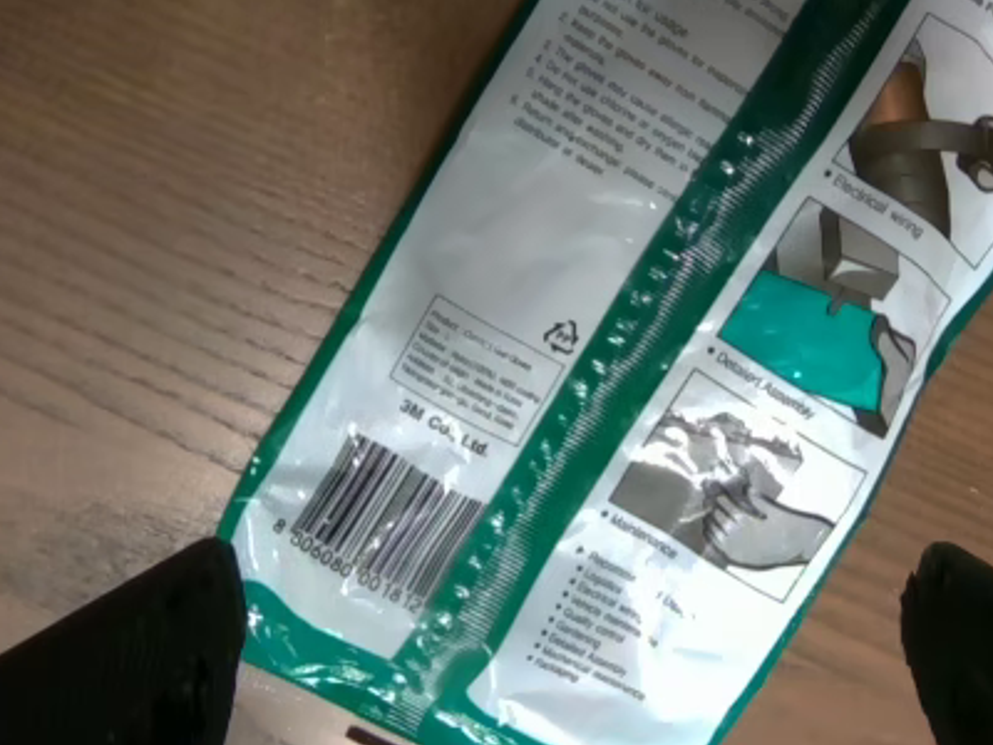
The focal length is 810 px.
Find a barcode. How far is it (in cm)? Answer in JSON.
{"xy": [383, 525], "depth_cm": 19.1}
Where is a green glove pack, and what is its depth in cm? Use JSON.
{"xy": [837, 40], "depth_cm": 17.8}
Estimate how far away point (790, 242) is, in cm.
18.4
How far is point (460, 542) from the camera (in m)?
0.192
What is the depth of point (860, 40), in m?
0.178
